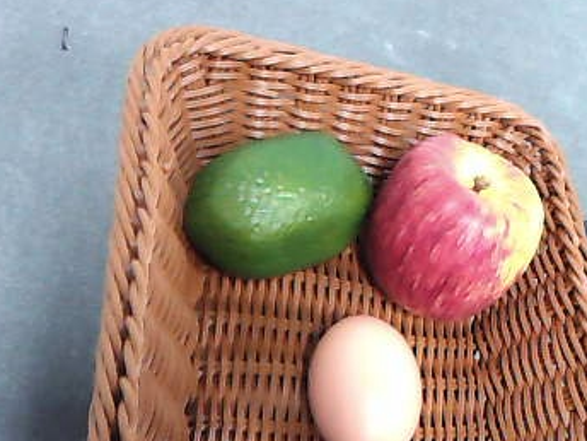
Give your best guess for how wide the red-yellow apple is. I need it in centimetres. -> 6.8
From the camera, how far is the egg? I need it in centimetres. -> 28.2
Camera-to-green fruit range? I need it in centimetres. -> 29.1
